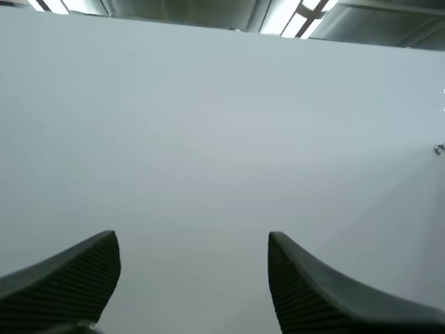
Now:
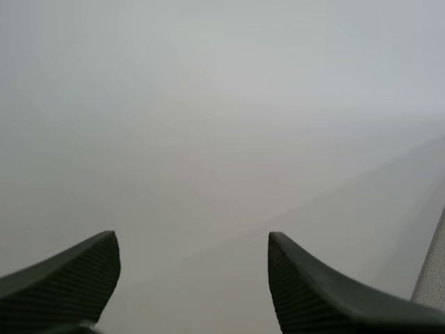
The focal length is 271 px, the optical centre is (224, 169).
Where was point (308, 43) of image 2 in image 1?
[278, 120]
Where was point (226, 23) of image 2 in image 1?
[208, 122]
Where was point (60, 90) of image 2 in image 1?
[85, 203]
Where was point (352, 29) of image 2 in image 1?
[311, 101]
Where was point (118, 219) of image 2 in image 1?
[146, 305]
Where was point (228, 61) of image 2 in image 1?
[216, 150]
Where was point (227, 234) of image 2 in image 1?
[248, 299]
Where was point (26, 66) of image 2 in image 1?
[57, 190]
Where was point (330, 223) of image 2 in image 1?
[343, 268]
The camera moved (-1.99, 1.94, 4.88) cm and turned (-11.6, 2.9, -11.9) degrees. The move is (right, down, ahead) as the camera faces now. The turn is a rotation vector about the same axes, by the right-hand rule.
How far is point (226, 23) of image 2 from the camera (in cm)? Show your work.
Match in image 1: (208, 122)
Lens distortion: small
Without the rotation = (208, 122) rotated by (11.6, -2.9, 11.9) degrees = (209, 59)
Shift in y = 59 - 23 = 36 px
Pixels from centre = 59 - 169 = -110 px
Depth = (focal length × move down - pixels from centre × move ahead) / shift = (271 × 1.94 - (-110) × 4.88) / 36 = (525.74 - (-536.8)) / 36 = 1062.54 / 36 = 29.5 cm
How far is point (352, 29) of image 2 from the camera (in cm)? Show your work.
Match in image 1: (311, 101)
Lens distortion: small
Without the rotation = (311, 101) rotated by (11.6, -2.9, 11.9) degrees = (320, 61)
Shift in x = 320 - 352 = -32 px
Pixels from centre = 320 - 224 = 96 px
Depth = (focal length × move right - pixels from centre × move ahead) / shift = (271 × (-1.99) - 96 × 4.88) / (-32) = (-539.29 - 468.48) / (-32) = -1007.77 / (-32) = 31.5 cm
